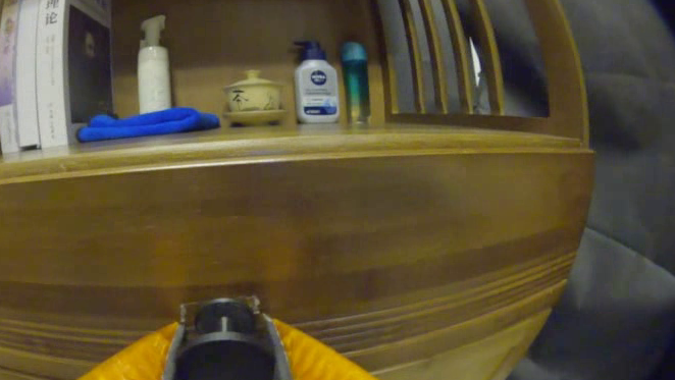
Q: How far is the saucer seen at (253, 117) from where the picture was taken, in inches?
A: 15 inches.
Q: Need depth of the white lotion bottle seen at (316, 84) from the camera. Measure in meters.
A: 0.43 meters.
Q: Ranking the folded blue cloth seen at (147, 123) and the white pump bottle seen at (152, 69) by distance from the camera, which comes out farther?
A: The white pump bottle.
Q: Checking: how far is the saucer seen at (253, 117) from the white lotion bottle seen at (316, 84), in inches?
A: 4 inches.
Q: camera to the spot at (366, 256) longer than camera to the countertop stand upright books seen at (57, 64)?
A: No.
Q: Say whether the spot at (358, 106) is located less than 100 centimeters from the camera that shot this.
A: Yes.
